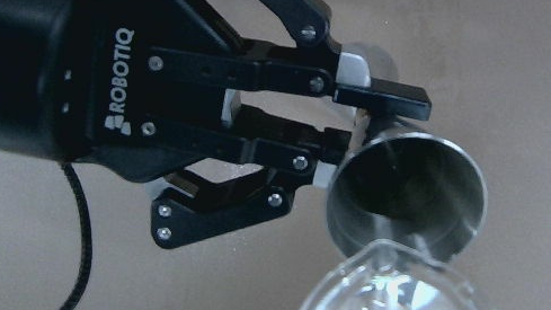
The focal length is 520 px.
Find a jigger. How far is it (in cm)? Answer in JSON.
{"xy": [407, 192], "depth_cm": 18.0}
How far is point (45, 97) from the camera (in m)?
0.172
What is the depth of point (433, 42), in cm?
38.1
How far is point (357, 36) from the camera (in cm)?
38.9
